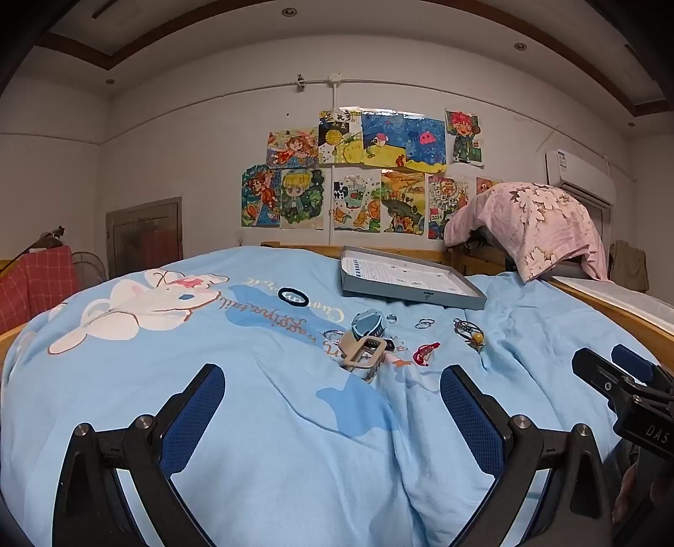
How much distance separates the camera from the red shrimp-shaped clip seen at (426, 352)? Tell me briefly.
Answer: I'd say 0.34 m.
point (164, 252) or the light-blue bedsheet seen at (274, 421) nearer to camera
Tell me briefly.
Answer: The light-blue bedsheet seen at (274, 421) is nearer.
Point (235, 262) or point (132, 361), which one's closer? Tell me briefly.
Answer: point (132, 361)
